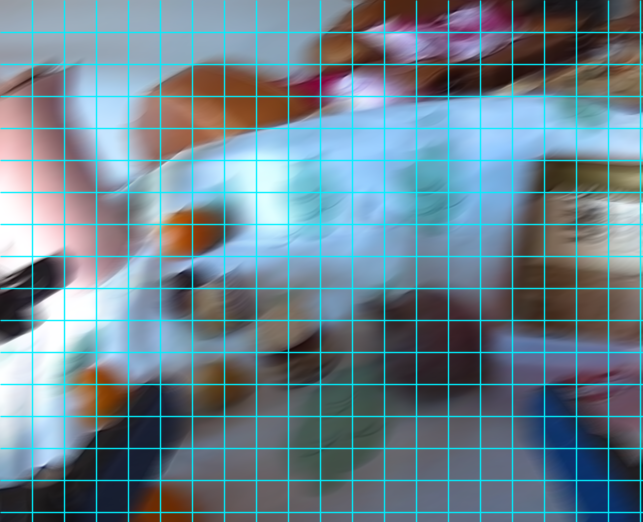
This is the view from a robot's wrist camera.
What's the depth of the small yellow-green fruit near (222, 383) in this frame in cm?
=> Approx. 20.2 centimetres.
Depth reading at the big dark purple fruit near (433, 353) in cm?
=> Approx. 15.7 centimetres.
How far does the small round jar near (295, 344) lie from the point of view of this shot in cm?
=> Approx. 19.5 centimetres.
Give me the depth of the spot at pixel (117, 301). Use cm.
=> Approx. 32.3 centimetres.
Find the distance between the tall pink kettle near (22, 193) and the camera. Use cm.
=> Approx. 31.3 centimetres.
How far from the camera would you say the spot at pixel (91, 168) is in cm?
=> Approx. 37.4 centimetres.
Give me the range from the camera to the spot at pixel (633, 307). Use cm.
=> Approx. 17.3 centimetres.
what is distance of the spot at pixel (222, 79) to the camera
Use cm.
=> Approx. 123.1 centimetres.
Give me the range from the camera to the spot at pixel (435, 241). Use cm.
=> Approx. 26.9 centimetres.
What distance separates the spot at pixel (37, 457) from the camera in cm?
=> Approx. 20.5 centimetres.
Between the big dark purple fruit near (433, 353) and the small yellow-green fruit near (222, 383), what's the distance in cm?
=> Approx. 10.5 centimetres.
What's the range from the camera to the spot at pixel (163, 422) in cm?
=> Approx. 9.3 centimetres.
